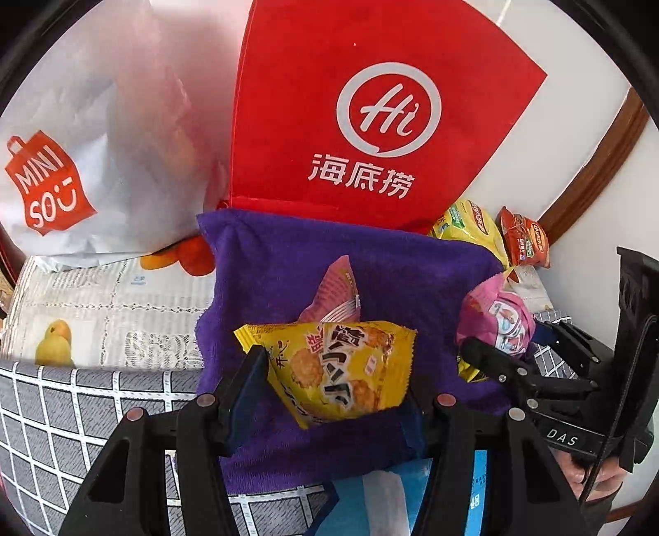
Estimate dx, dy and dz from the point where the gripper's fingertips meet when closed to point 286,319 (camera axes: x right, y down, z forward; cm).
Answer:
(-3.0, -0.8, 7.3)

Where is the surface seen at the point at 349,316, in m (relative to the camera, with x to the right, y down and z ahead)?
(0.016, 0.019, 0.162)

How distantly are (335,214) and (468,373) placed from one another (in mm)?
181

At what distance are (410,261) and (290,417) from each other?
209 mm

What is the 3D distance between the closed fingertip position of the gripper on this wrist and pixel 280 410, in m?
0.06

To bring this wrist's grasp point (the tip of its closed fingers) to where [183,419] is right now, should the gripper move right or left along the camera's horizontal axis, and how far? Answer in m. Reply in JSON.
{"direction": "left", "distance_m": 0.042}

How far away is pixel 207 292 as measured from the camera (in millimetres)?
203

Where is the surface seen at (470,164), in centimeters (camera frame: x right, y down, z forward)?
(13.9, -11.6, 19.1)

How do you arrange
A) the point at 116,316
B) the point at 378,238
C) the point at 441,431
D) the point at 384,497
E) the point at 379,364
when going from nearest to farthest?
the point at 441,431 < the point at 379,364 < the point at 384,497 < the point at 116,316 < the point at 378,238

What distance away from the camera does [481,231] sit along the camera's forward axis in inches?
12.90

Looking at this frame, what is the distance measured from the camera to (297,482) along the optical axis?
0.365 feet

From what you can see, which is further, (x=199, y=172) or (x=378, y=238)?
(x=378, y=238)

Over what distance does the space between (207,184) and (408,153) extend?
0.596 feet

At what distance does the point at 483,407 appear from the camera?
0.19m

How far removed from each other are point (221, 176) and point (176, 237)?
0.07 m

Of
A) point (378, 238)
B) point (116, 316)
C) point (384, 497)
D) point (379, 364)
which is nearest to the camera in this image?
point (379, 364)

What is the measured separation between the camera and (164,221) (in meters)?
0.18

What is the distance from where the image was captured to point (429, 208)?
23.9 cm

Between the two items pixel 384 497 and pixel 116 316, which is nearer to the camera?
pixel 384 497

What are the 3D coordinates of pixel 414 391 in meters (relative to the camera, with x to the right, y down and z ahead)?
(0.031, 0.036, 0.078)

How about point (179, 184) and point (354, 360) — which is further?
point (179, 184)

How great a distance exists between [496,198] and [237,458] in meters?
0.54

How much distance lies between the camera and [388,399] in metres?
0.08

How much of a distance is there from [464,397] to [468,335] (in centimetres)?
10.2

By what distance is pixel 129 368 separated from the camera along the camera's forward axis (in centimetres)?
14.2

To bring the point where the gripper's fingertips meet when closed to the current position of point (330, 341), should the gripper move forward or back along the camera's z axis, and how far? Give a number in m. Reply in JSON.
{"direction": "back", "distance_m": 0.033}

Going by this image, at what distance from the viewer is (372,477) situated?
0.14 m
